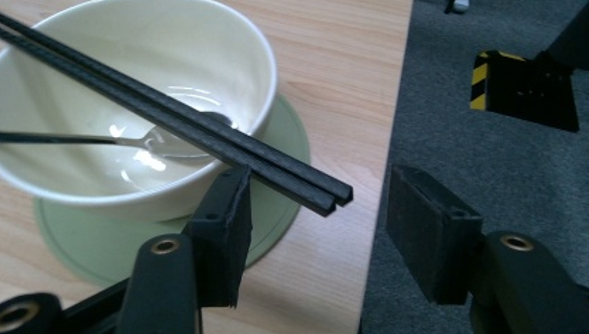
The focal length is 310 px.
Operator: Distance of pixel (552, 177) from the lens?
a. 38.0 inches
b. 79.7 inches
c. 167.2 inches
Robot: a
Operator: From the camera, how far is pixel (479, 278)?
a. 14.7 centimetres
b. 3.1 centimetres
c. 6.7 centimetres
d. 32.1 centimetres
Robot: c
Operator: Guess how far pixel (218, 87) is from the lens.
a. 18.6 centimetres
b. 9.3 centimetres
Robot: a
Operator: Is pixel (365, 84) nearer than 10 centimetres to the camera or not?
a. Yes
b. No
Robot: b
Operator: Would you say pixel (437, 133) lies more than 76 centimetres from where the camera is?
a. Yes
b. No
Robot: a
